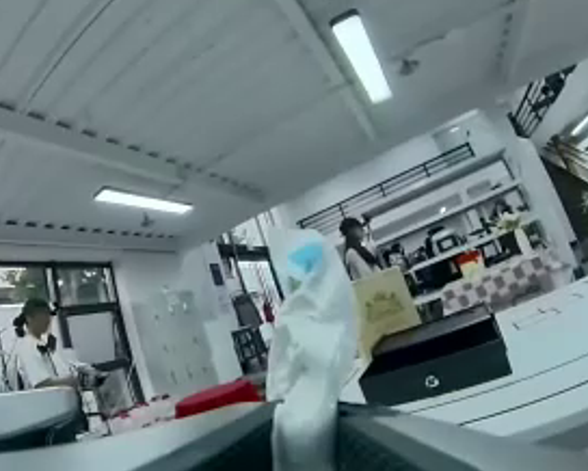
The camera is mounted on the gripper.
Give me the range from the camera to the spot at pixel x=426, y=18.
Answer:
243 cm
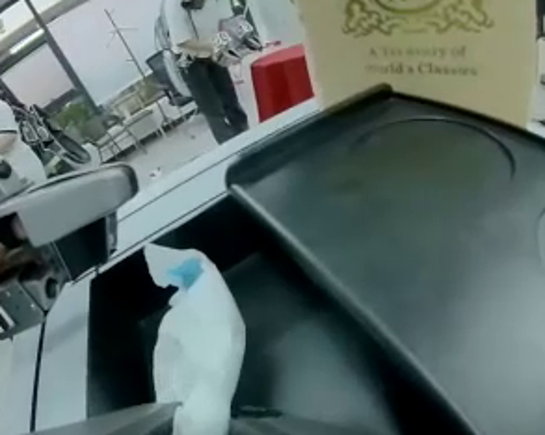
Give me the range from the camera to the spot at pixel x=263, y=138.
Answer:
40 cm
